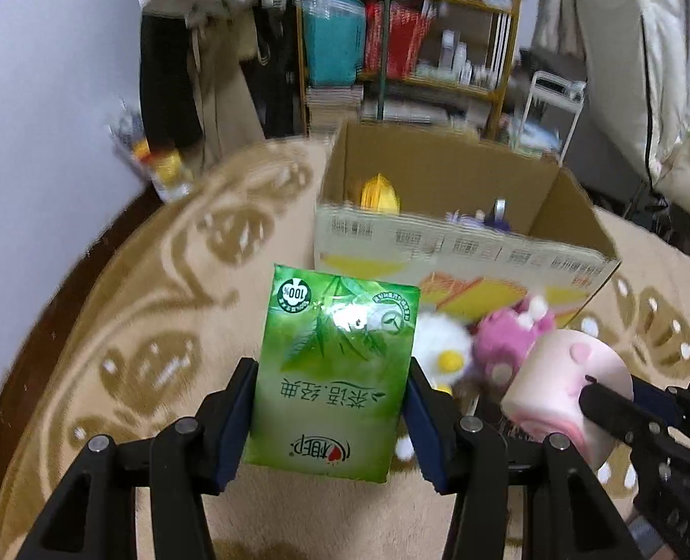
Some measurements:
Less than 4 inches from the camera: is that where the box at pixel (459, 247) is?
No
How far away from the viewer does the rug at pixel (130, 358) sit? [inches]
9 inches
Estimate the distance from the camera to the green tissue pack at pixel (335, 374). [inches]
4 inches
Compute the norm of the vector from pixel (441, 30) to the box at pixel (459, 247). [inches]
42 inches
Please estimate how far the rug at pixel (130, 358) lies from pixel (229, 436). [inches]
9 inches
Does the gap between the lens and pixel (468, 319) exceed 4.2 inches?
Yes
